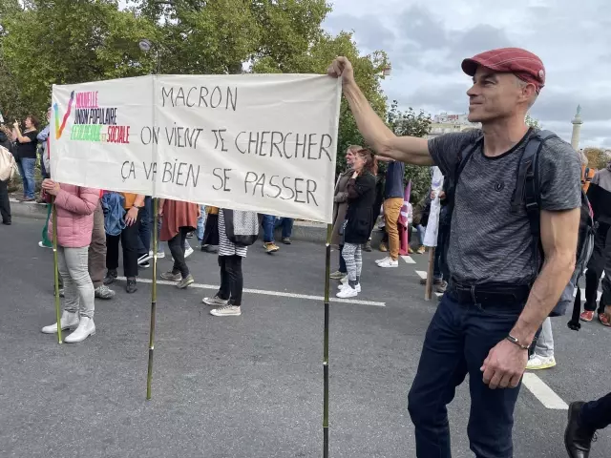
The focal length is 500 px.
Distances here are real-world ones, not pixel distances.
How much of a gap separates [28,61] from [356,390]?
19.9m

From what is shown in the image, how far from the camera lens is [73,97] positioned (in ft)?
11.8

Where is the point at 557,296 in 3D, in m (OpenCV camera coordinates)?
(0.82, 0.22, 1.62)

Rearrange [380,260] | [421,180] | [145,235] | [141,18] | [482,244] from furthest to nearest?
[141,18]
[421,180]
[380,260]
[145,235]
[482,244]

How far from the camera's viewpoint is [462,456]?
2676 millimetres

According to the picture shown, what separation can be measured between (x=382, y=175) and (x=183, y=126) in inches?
227

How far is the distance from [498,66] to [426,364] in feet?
3.85

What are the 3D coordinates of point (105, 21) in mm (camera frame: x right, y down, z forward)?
(-7202, -7477, 17953)

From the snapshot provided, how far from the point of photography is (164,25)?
21.0 meters

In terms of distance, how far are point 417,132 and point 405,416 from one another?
8185mm

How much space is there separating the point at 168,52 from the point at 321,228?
1416 cm

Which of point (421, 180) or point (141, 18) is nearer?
point (421, 180)

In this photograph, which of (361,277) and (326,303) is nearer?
(326,303)

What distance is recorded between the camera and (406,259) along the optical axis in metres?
8.12

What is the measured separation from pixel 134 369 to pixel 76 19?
18170 millimetres

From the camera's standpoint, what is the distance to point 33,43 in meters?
18.7

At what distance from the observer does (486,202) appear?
70.8 inches

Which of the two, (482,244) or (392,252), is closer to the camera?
(482,244)

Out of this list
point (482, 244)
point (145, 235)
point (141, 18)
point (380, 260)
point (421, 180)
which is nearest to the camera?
point (482, 244)

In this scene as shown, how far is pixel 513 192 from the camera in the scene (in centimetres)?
171

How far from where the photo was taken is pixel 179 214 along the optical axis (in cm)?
576

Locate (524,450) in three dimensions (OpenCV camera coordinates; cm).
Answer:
(122, 123, 277)

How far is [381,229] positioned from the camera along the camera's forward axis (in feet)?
28.8
